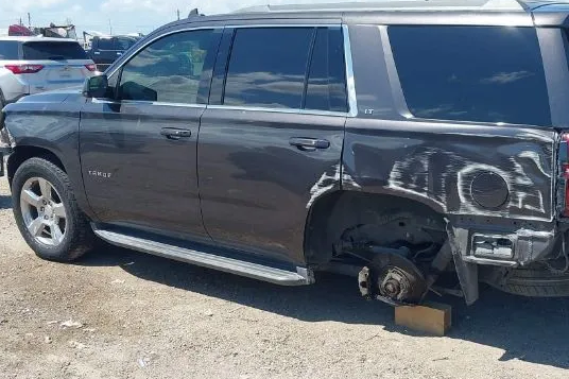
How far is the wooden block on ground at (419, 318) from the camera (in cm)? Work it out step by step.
Endpoints: (394, 318), (451, 321)
Physical size ≈ 36.2 cm
Size in the image = √((451 - 394)² + (321 - 318)²) = 57 px
Focal length ≈ 740 px
Depth = focal length × physical size / size in the image = 740 × 36.2 / 57 = 470.0 cm
